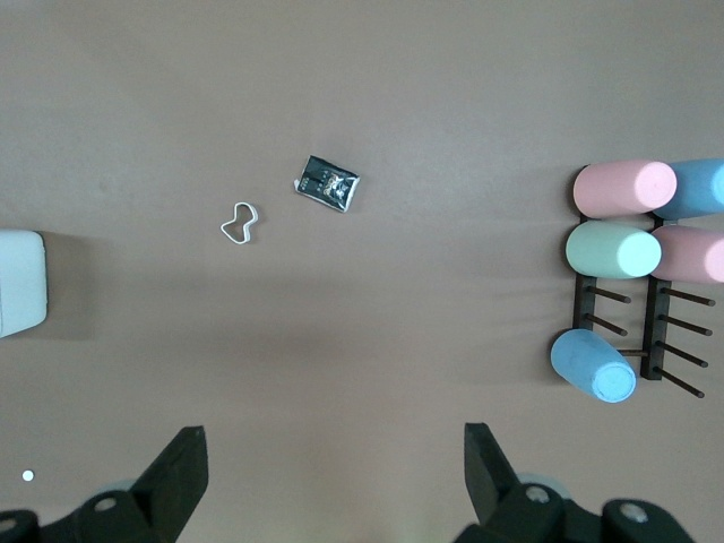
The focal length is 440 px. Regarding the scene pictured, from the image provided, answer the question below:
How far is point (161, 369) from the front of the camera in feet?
2.177

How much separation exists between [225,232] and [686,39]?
688 millimetres

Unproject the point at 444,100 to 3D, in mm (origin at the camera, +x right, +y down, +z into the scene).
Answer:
(110, -241, 606)

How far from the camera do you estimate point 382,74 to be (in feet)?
1.980

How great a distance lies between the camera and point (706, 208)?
1.721 ft

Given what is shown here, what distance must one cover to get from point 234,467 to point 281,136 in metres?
0.509

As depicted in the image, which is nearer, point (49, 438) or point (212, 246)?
point (212, 246)

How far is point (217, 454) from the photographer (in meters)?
0.678

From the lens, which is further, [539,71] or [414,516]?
[414,516]

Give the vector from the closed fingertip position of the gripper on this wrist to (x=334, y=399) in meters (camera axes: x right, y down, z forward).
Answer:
(-0.035, 0.132, 0.500)

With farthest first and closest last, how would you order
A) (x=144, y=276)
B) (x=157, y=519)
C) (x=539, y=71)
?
(x=144, y=276) → (x=539, y=71) → (x=157, y=519)

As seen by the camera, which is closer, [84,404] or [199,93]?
[199,93]

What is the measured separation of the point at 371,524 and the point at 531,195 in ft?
1.837

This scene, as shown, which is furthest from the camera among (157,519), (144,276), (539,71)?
(144,276)

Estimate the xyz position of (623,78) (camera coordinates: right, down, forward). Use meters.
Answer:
(0.357, -0.268, 0.596)

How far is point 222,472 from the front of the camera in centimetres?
68.2

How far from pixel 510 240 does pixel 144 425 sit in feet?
2.045

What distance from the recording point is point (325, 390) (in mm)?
662

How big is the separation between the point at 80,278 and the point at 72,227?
7.6 cm

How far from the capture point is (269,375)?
2.168 ft

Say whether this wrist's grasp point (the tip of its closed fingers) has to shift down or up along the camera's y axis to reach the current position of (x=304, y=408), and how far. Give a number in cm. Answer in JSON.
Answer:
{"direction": "down", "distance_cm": 14.7}

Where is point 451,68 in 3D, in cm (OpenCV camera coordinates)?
(12.0, -28.3, 60.1)

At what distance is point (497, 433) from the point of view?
2.182 feet

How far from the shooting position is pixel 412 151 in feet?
2.020

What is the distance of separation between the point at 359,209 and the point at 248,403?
338 millimetres

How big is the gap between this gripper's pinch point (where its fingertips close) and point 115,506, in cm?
7.8

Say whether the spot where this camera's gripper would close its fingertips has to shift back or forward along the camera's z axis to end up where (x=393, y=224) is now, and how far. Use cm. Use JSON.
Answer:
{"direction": "forward", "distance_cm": 46.5}
